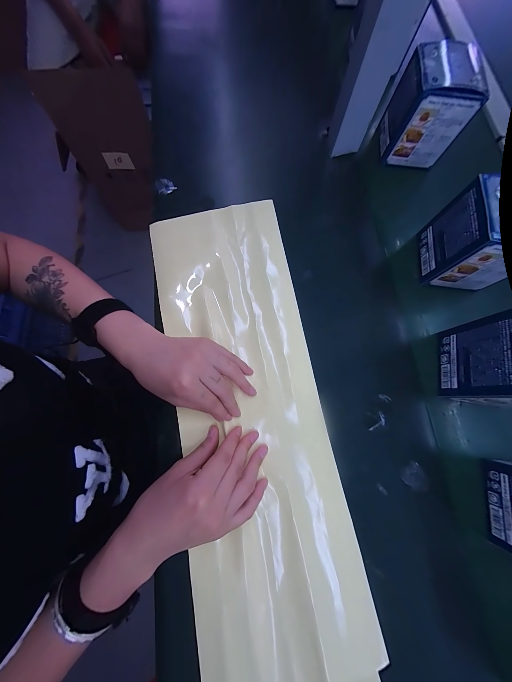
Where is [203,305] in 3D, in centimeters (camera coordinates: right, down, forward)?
(-6.5, -4.3, 28.6)

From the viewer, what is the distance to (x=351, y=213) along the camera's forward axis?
508mm

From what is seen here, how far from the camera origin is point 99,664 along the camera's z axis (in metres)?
0.868

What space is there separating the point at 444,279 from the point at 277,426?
28.0cm

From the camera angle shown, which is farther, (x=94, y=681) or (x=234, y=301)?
(x=94, y=681)

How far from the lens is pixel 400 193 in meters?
0.417

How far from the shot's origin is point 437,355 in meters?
0.293

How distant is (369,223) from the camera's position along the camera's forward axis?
1.623ft

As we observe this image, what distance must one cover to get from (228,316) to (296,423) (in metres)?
0.151

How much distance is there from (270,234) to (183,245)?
11.5 centimetres

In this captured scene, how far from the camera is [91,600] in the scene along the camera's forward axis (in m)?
0.187

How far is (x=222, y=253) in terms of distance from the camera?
0.299 m

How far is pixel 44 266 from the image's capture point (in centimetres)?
25.2

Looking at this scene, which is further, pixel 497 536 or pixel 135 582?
pixel 497 536

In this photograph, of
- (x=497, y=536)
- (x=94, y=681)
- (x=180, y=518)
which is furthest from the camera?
(x=94, y=681)

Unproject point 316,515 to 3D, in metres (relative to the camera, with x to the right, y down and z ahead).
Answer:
(0.060, 0.175, 0.233)

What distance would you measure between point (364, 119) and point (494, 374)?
35.6 centimetres

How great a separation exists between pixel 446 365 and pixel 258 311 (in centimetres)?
23.3

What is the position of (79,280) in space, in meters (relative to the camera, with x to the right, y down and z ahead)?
(-0.198, -0.067, 0.261)

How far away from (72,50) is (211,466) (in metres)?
1.581

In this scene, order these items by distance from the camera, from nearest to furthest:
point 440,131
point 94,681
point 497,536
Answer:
1. point 497,536
2. point 440,131
3. point 94,681

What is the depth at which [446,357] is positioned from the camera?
276 mm

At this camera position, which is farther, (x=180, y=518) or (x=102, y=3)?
(x=102, y=3)
